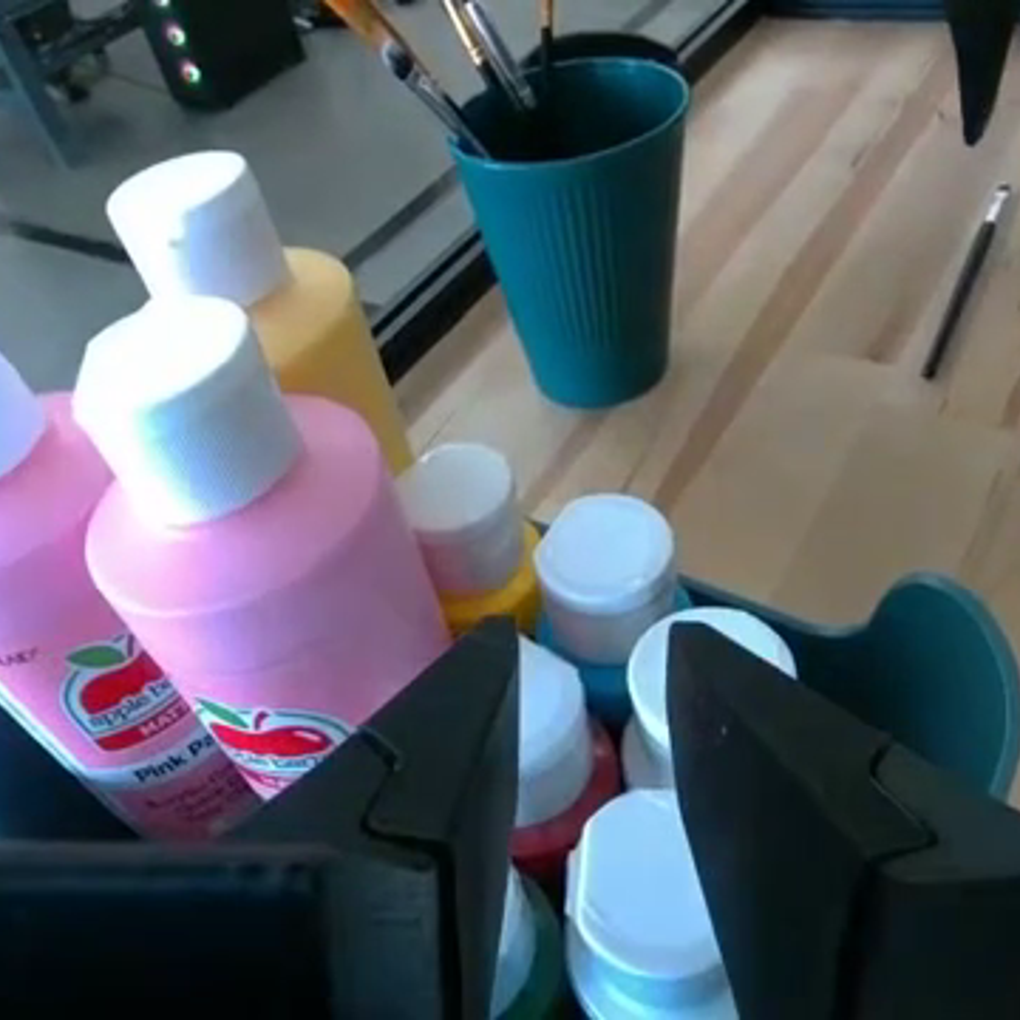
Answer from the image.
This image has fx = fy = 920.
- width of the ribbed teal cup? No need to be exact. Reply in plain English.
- It's about 7 centimeters across.
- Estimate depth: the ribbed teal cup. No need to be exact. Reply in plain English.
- Roughly 29 centimeters from the viewpoint.
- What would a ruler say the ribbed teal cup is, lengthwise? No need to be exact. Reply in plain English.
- It measures roughly 12 centimeters.
